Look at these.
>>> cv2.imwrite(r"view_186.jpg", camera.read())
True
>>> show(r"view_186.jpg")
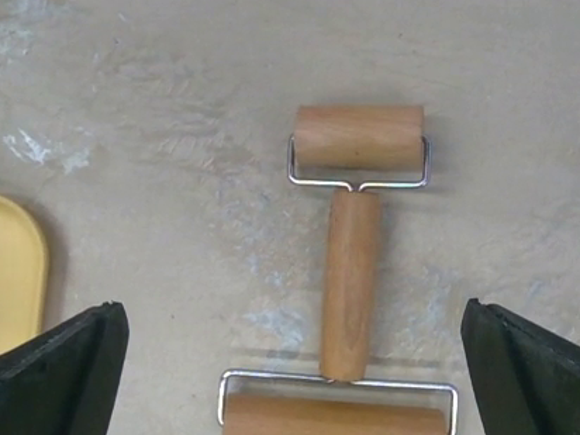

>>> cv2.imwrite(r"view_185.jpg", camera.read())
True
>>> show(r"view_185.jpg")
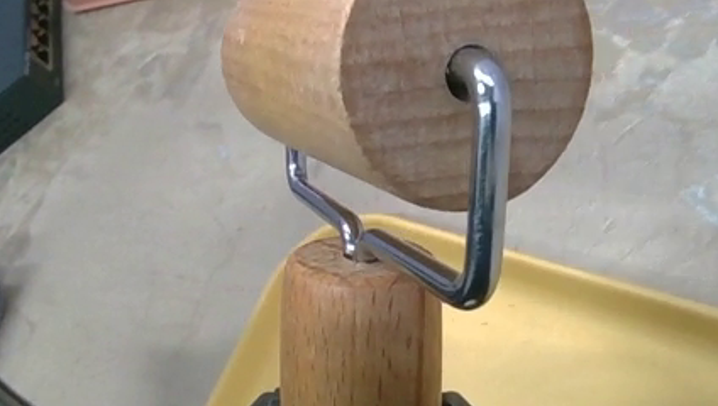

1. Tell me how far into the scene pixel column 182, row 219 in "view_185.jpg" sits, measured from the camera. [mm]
Estimated at 296 mm.
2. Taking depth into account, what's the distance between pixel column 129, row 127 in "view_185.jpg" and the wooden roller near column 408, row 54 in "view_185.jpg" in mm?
Approximately 298 mm.
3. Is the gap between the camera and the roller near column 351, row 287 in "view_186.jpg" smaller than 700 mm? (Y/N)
Y
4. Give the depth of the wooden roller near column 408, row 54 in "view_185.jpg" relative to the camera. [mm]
Its depth is about 74 mm.
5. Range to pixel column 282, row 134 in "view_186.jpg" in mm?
Around 319 mm.
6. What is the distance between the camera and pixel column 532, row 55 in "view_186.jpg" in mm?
Its depth is about 322 mm.
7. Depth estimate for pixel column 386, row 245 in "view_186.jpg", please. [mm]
Pixel column 386, row 245 in "view_186.jpg" sits about 317 mm away.
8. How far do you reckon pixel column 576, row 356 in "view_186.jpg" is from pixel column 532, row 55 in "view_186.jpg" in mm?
Approximately 260 mm.
